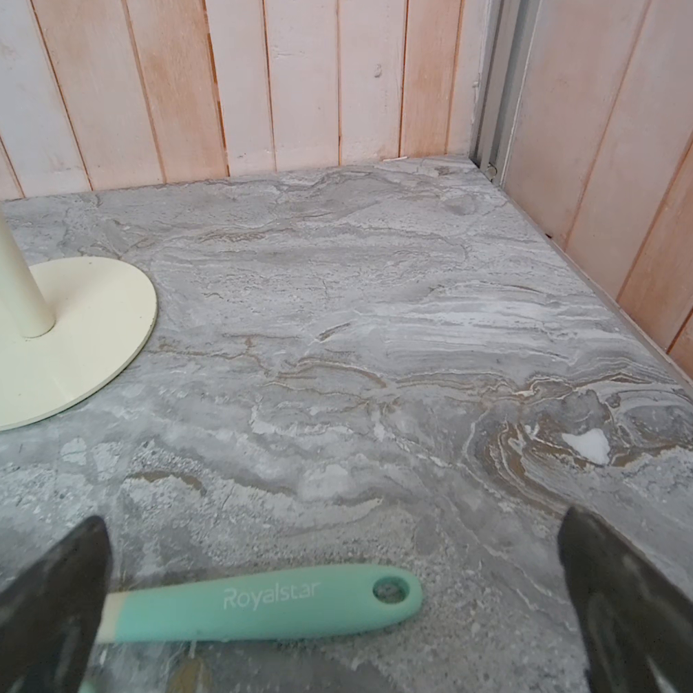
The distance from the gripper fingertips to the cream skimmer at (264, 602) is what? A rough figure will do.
roughly 99 millimetres
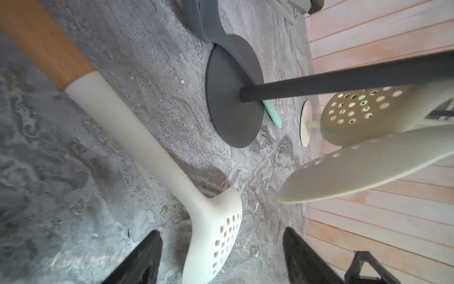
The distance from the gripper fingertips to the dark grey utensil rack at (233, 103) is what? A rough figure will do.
roughly 148 millimetres
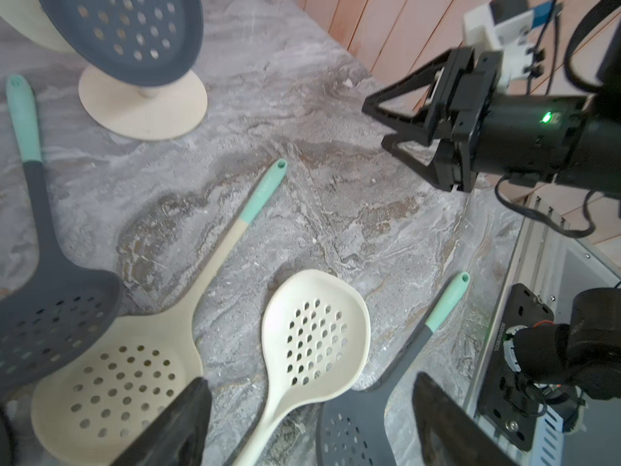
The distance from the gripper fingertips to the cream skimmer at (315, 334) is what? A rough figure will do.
roughly 167 millimetres
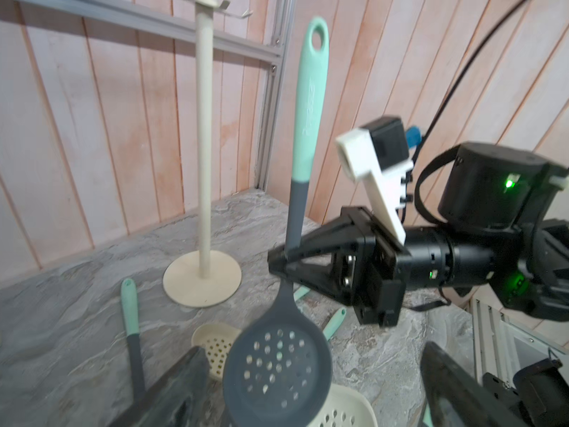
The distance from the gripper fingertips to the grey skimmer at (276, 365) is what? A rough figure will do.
roughly 156 millimetres
